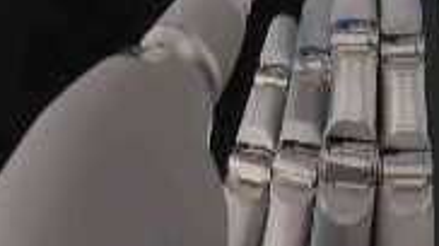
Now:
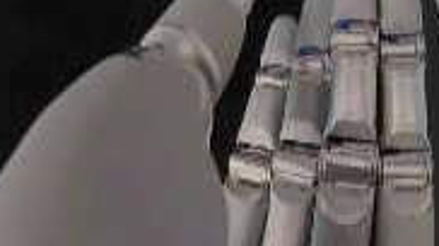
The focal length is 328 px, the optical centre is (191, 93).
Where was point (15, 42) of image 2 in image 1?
[33, 13]
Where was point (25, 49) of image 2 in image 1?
[42, 21]
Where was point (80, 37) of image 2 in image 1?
[97, 13]
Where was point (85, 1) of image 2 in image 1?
out of view
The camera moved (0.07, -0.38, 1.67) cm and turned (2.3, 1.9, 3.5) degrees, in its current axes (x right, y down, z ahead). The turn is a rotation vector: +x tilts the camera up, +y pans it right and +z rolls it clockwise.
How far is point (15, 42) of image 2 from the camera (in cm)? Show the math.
In image 1: (33, 13)
Lens distortion: too large to triangulate
Estimated depth ≈ 73.4 cm
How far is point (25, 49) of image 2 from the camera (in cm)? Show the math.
In image 1: (42, 21)
Lens distortion: too large to triangulate
Estimated depth ≈ 72.2 cm
